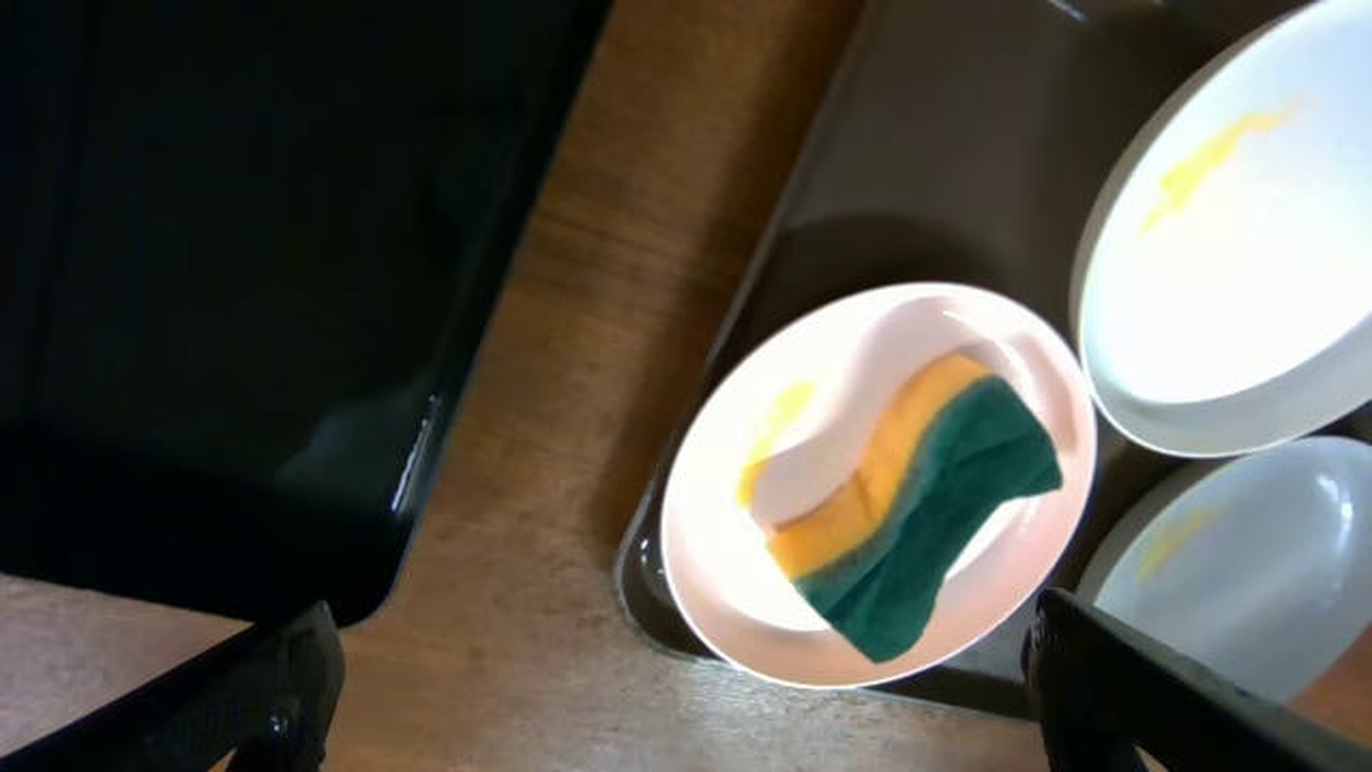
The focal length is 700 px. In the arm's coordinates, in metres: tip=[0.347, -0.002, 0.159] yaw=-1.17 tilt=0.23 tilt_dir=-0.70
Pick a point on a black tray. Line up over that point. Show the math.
Black tray: pixel (993, 99)
Spot straight below the gripper: (592, 320)
Error right in the image ~ 0.148 m
Error up in the image ~ 0.076 m
Image right, in the arm's axes = (cos(yaw), sin(yaw)) = (cos(-1.17), sin(-1.17)) = (0.390, -0.921)
Image up, in the arm's axes = (-sin(yaw), cos(yaw)) = (0.921, 0.390)
Move = error right * image right + error up * image up = 0.148 * (0.390, -0.921) + 0.076 * (0.921, 0.390) = (0.128, -0.107) m
Target = tip + move = (0.347, -0.002) + (0.128, -0.107) = (0.475, -0.109) m
Length of the move = sqrt(0.128**2 + (-0.107)**2) = 0.167 m
Lined up to begin with (within 0.02 m)? 0.167 >= 0.02, so no
